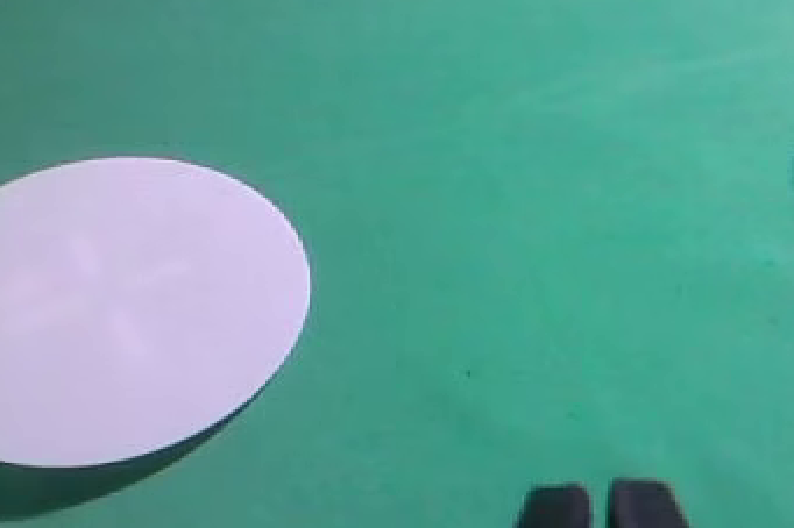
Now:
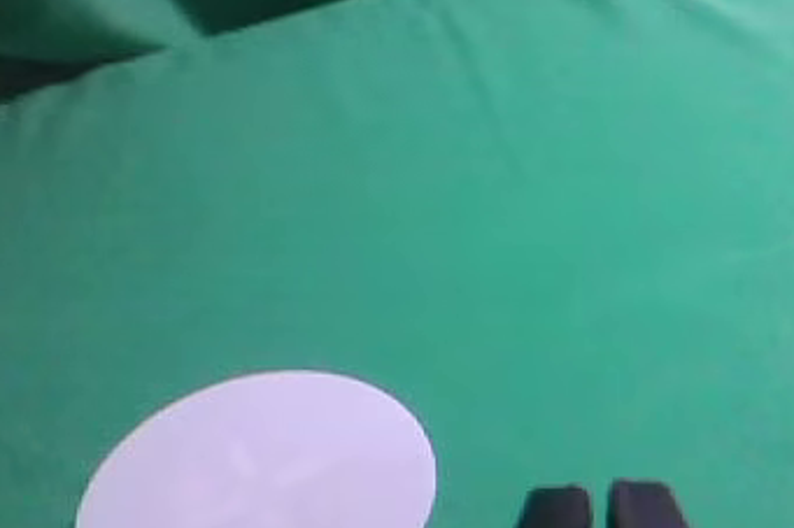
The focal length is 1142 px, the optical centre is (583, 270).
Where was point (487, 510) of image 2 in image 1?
[366, 333]
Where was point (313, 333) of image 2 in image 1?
[175, 116]
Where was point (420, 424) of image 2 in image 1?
[293, 229]
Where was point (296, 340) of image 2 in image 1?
[156, 122]
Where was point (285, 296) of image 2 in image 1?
[144, 69]
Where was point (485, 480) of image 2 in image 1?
[366, 299]
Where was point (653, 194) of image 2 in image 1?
out of view
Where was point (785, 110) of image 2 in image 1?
out of view
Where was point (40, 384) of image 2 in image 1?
out of view
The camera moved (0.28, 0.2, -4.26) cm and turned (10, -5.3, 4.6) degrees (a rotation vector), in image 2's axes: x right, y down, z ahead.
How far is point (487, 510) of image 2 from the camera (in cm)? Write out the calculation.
Same point in image 1: (366, 333)
Lens distortion: small
With the camera's turn undone = (366, 333) rotated by (-10, 5.3, -4.6) degrees = (484, 548)
Disparity in y = 548 − 510 = 38 px
Pixels from centre = 548 − 270 = 278 px
Depth = (focal length × move down − pixels from centre × move ahead) ÷ disparity = (1142 × 0.2 − 278 × (-4.26)) ÷ 38 = (228.4 − (-1184.28)) ÷ 38 = 1412.68 ÷ 38 = 37.2 cm
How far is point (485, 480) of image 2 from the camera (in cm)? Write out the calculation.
Same point in image 1: (366, 299)
Lens distortion: small
With the camera's turn undone = (366, 299) rotated by (-10, 5.3, -4.6) degrees = (482, 513)
Disparity in y = 513 − 480 = 33 px
Pixels from centre = 513 − 270 = 243 px
Depth = (focal length × move down − pixels from centre × move ahead) ÷ disparity = (1142 × 0.2 − 243 × (-4.26)) ÷ 33 = (228.4 − (-1035.18)) ÷ 33 = 1263.58 ÷ 33 = 38.3 cm
